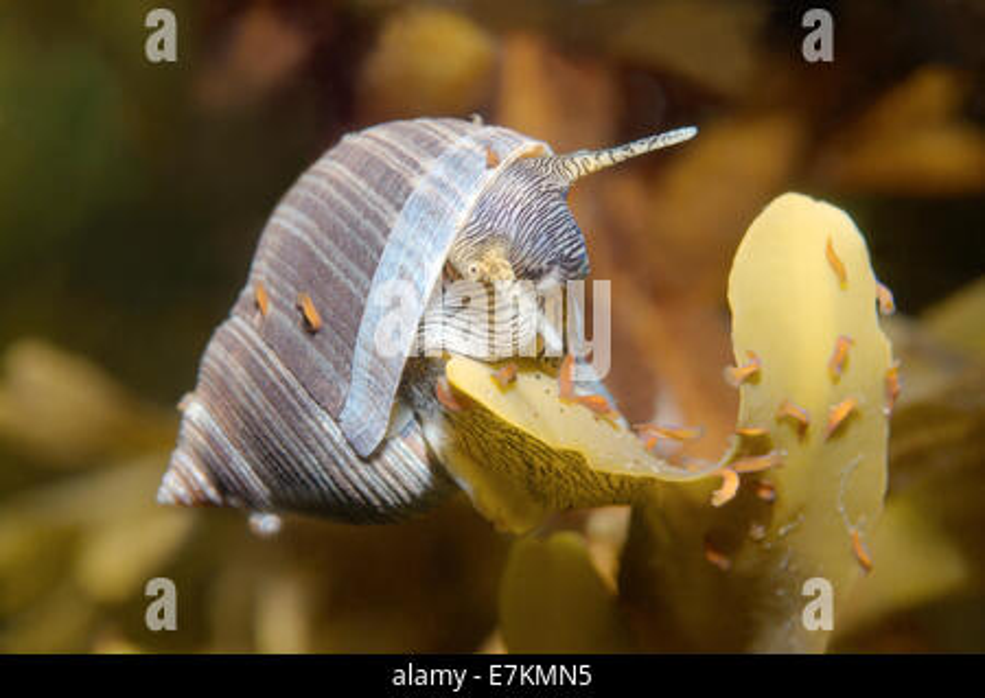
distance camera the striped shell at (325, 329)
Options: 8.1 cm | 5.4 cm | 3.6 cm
5.4 cm
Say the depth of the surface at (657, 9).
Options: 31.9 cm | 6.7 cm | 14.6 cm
6.7 cm
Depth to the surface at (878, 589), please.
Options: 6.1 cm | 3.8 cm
6.1 cm
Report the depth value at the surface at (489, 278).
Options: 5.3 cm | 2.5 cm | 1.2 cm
5.3 cm
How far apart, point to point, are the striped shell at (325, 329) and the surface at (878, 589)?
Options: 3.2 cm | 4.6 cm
3.2 cm
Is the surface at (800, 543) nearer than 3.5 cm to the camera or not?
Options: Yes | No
No
